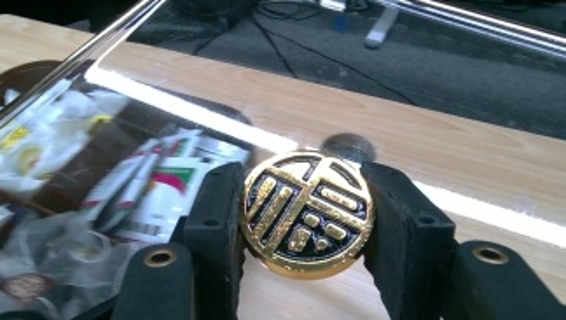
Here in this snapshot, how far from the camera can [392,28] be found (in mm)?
1698

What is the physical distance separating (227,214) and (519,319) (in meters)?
0.051

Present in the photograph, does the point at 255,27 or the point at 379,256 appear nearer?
the point at 379,256

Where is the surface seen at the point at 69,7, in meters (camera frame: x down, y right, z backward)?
(-0.571, -0.804, -1.393)

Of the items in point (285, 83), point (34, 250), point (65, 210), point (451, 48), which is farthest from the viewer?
point (451, 48)

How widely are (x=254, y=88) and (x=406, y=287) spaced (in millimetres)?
354

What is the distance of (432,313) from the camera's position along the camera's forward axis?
0.251 feet

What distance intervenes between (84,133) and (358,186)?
26.8 centimetres

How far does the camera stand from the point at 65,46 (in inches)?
18.60

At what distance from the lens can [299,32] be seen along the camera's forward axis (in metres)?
1.690

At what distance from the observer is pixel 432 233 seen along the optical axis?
72 mm

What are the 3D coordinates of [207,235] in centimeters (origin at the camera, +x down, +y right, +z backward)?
(1.4, -1.4, -7.1)

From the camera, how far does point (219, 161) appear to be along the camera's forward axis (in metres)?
0.268

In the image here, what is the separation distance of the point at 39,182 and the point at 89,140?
0.155ft

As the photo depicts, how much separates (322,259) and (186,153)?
21.4 cm

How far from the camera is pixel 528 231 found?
292mm

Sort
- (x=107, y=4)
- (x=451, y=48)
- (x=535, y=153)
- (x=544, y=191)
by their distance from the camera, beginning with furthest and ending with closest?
1. (x=451, y=48)
2. (x=107, y=4)
3. (x=535, y=153)
4. (x=544, y=191)

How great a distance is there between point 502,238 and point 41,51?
1.766 feet

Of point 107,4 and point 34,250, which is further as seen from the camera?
point 107,4

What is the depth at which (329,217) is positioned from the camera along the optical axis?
0.288 feet

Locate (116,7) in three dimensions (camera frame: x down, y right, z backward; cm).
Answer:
(-60.4, -66.3, -148.4)

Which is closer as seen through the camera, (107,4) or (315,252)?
(315,252)

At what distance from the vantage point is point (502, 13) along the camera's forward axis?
1.778m
